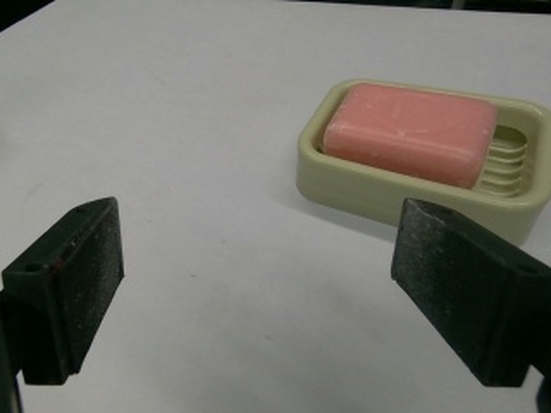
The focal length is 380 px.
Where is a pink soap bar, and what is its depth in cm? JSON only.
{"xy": [414, 133], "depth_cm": 18.6}
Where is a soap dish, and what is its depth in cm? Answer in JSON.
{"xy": [362, 190], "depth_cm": 20.0}
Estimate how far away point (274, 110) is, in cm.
29.3
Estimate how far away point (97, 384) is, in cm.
17.8
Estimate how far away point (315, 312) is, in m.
0.182
